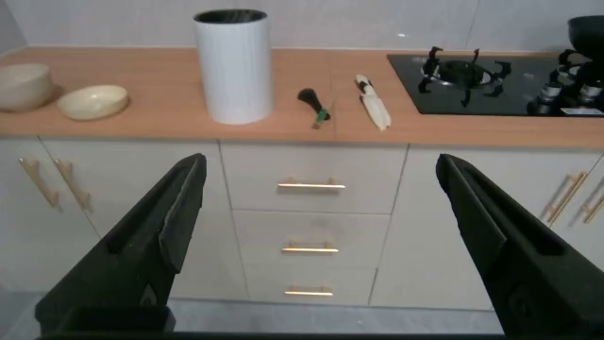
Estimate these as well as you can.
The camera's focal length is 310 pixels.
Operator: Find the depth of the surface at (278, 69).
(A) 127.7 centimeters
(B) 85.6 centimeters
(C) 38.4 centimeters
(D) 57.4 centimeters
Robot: B
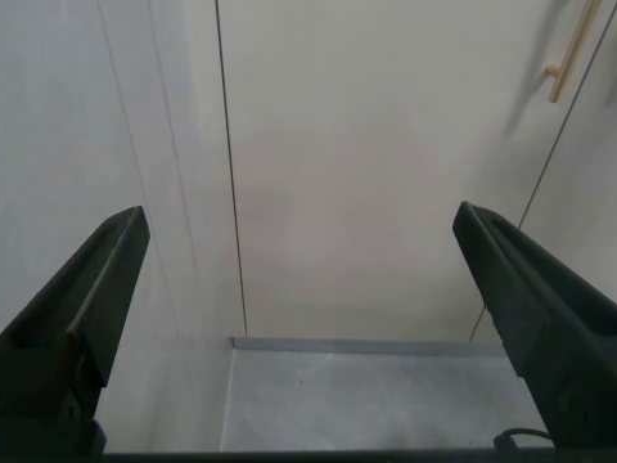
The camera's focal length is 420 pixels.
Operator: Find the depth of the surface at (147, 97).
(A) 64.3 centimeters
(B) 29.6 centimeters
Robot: B
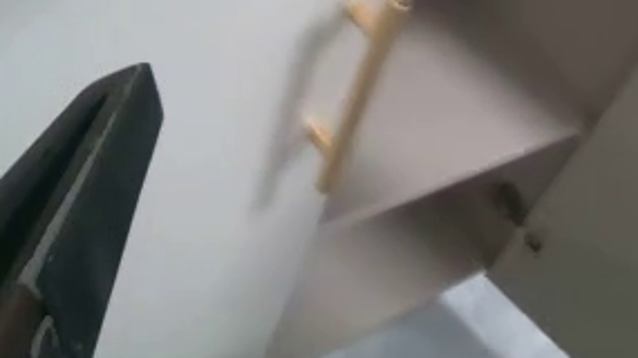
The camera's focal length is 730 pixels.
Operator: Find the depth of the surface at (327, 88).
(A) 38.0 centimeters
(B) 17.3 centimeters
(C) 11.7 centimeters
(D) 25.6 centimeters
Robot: A
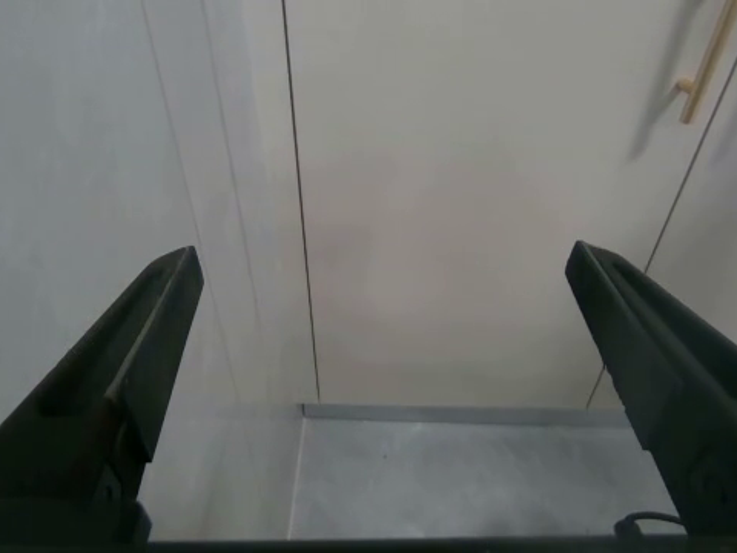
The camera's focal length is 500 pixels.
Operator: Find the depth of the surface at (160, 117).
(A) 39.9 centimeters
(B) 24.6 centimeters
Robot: B
